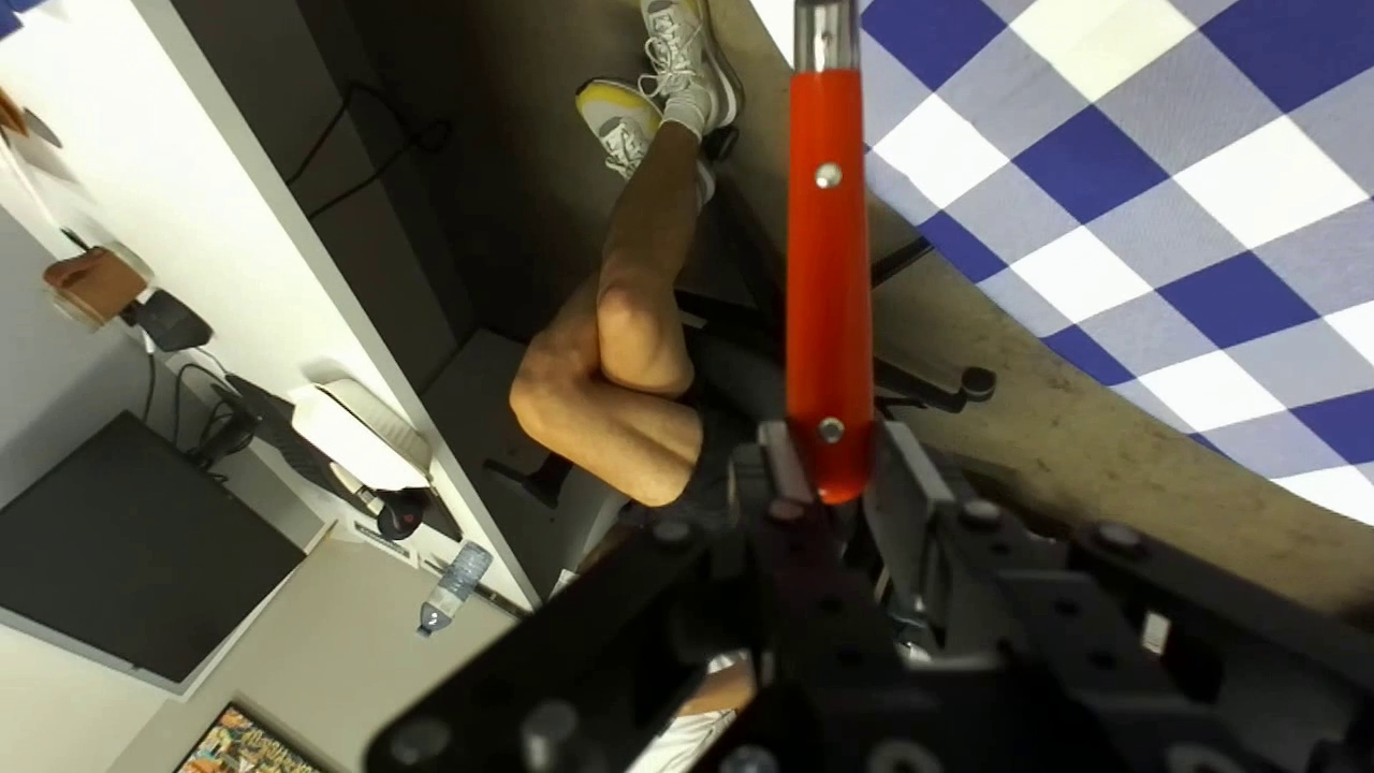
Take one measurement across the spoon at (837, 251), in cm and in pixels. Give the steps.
Physical size ≈ 1.7 cm
Endpoints: (787, 253), (869, 251)
Apparent size = √((869 − 787)² + (253 − 251)²) = 82 px
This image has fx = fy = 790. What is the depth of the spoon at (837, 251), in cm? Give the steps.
Depth = focal length × physical size / apparent size = 790 × 1.7 / 82 = 16.4 cm
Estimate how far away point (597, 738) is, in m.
0.090
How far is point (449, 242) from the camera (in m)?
2.323
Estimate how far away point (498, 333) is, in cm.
264.4
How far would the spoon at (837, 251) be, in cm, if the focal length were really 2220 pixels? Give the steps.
Depth = focal length × physical size / apparent size = 2220 × 1.7 / 82 = 46.0 cm
